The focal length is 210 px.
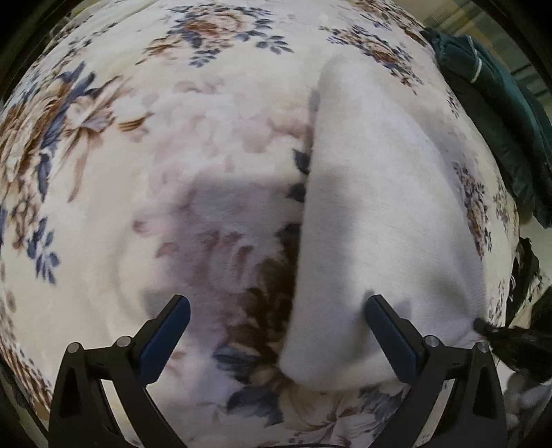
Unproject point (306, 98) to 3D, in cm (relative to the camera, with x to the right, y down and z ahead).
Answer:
(3.1, -14.4, 18.9)

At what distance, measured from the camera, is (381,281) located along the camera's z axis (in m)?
0.122

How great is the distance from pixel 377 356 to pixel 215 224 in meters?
0.149

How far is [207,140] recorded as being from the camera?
0.507ft

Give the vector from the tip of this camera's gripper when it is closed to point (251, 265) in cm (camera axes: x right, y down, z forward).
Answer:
(-1.9, -1.3, 2.4)

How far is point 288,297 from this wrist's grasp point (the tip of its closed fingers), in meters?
0.033

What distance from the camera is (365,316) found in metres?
0.115

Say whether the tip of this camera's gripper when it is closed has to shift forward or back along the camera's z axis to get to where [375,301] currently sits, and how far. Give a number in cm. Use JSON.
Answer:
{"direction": "back", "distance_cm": 2.5}

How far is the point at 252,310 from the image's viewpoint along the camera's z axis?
0.150m

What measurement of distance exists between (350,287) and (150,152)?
0.579ft

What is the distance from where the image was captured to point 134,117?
13.6cm

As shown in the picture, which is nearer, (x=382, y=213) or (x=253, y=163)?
(x=382, y=213)

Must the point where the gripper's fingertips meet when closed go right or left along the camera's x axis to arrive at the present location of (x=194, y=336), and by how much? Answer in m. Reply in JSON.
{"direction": "left", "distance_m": 0.061}

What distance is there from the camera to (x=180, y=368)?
12.8 cm

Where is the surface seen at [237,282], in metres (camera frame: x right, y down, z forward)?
(-0.029, 0.034, 0.150)

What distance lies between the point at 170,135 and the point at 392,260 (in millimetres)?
193

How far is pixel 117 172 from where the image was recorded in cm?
13.0

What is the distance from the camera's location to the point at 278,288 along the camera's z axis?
158mm

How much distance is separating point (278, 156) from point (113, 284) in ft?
0.555

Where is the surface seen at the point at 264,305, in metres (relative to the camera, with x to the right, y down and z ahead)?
(-0.010, 0.053, 0.153)

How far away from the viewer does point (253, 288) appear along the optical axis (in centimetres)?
15.2

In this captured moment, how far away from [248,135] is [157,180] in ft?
0.273

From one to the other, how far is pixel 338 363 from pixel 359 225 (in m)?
0.090

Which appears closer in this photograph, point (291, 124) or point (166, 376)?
point (166, 376)

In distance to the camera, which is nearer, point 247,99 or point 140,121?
point 140,121
